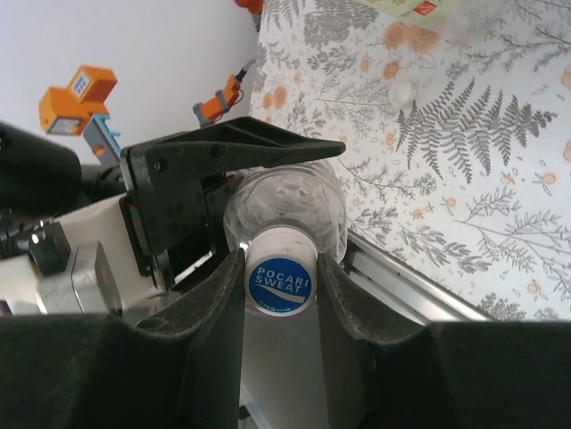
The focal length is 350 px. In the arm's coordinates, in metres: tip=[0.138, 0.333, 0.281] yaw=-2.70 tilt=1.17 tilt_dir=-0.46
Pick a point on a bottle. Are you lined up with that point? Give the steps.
Bottle: pixel (300, 230)
Going straight down, the gripper lands at: (545, 225)
Error right in the picture ≈ 0.002 m
Error up in the picture ≈ 0.012 m
Picture right, in the arm's axes = (cos(yaw), sin(yaw)) = (cos(-2.70), sin(-2.70)) = (-0.904, -0.427)
Picture up, in the arm's axes = (-sin(yaw), cos(yaw)) = (0.427, -0.904)
Move = error right × picture right + error up × picture up = 0.002 × (-0.904, -0.427) + 0.012 × (0.427, -0.904) = (0.003, -0.012) m
Goal = tip + move = (0.138, 0.333) + (0.003, -0.012) = (0.141, 0.321) m
Length of the move = √(0.003² + (-0.012)²) = 0.012 m
Lined up (within 0.02 m)? 0.012 < 0.02, so yes
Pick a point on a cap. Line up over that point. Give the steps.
Cap: pixel (280, 277)
Going straight down, the gripper lands at: (545, 225)
Error right in the picture ≈ 0.032 m (measured in the arm's xy plane; from this camera angle, the point appears left of the landing spot)
Error up in the picture ≈ 0.002 m
Picture right, in the arm's axes = (cos(yaw), sin(yaw)) = (cos(-2.70), sin(-2.70)) = (-0.904, -0.427)
Picture up, in the arm's axes = (-sin(yaw), cos(yaw)) = (0.427, -0.904)
Move = error right × picture right + error up × picture up = 0.032 × (-0.904, -0.427) + 0.002 × (0.427, -0.904) = (-0.028, -0.015) m
Goal = tip + move = (0.138, 0.333) + (-0.028, -0.015) = (0.110, 0.318) m
Length of the move = √((-0.028)² + (-0.015)²) = 0.032 m
Lined up before moving (within 0.02 m)? 0.032 ≥ 0.02, so no
